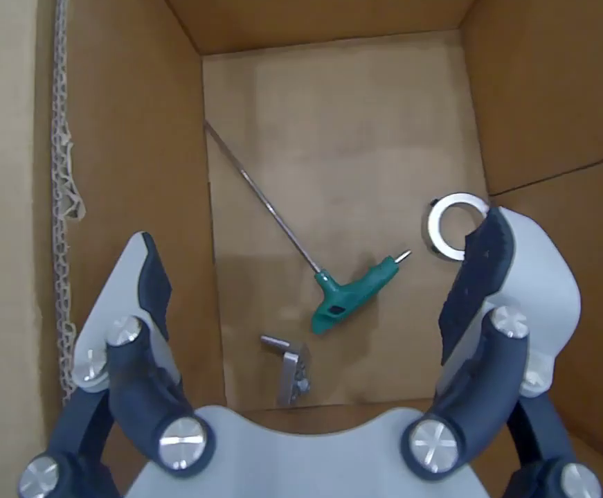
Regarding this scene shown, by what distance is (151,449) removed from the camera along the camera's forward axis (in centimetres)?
6.3

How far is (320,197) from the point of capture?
0.257 meters

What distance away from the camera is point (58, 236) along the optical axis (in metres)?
0.120

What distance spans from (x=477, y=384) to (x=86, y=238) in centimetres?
13.8

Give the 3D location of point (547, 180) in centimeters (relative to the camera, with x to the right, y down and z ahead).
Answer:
(14.5, -4.0, 17.9)

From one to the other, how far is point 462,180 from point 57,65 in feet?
0.841

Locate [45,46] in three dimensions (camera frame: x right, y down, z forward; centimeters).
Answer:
(-9.7, -7.6, 11.7)

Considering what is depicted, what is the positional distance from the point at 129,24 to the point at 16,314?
0.148m

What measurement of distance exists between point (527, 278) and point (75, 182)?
5.94 inches

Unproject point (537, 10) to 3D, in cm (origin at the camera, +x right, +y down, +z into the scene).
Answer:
(13.5, -13.6, 16.0)

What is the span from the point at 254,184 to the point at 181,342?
123 mm

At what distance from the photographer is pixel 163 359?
0.282 ft

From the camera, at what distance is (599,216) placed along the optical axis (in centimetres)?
14.6

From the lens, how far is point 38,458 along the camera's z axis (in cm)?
7.0

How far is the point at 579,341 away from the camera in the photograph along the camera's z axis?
172 millimetres

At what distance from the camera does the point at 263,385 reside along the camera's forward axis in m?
0.260

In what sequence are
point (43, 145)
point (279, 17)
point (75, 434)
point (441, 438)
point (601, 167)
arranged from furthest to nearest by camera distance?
1. point (279, 17)
2. point (601, 167)
3. point (43, 145)
4. point (75, 434)
5. point (441, 438)

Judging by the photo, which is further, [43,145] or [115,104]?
[115,104]

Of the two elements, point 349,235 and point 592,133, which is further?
point 349,235

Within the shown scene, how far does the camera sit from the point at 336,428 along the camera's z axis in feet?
0.768

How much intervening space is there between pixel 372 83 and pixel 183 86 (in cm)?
14.4

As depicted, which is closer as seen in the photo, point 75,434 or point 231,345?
point 75,434

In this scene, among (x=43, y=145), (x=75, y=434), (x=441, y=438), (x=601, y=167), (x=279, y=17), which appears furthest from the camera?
(x=279, y=17)
